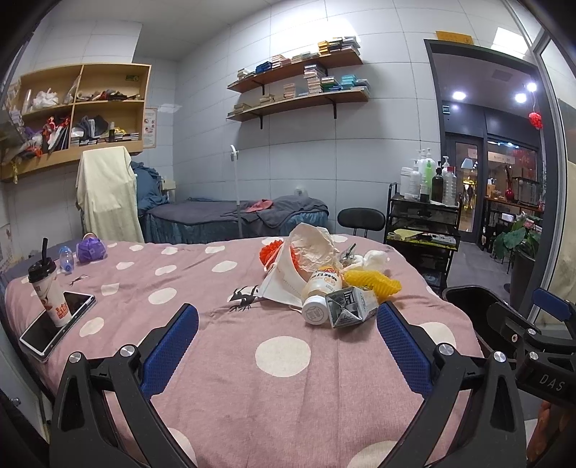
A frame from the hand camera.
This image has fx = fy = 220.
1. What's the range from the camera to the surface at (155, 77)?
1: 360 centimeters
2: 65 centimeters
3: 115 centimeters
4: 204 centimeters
4
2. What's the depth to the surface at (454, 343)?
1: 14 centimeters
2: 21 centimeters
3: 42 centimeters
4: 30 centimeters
2
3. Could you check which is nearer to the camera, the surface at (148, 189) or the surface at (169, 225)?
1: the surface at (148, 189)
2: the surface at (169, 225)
2
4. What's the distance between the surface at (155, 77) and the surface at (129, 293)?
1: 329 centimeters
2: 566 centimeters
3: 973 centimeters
1
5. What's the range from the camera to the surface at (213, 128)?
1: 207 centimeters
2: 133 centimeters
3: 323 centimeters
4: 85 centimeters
1
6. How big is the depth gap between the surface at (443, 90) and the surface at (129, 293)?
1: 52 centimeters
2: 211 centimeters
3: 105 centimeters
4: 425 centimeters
2
